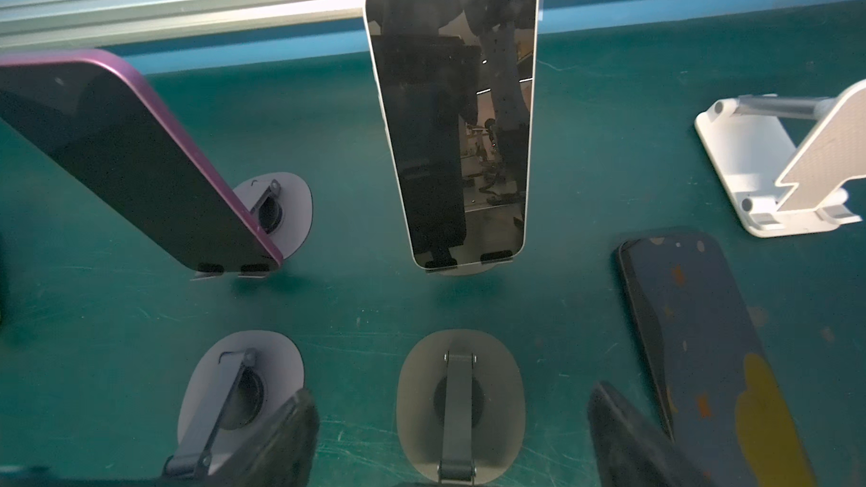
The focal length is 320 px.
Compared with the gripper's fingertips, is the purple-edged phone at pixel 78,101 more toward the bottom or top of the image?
The purple-edged phone at pixel 78,101 is closer to the top edge than the gripper's fingertips.
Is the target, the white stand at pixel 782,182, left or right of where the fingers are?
For the white stand at pixel 782,182, it's right.
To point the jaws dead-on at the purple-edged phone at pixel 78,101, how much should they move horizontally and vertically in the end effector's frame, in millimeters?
Move 151mm to the left and 69mm up.
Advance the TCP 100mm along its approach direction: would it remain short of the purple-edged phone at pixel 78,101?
no
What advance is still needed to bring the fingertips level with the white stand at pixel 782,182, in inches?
Approximately 5.4in.
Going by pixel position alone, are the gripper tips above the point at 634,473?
Yes.
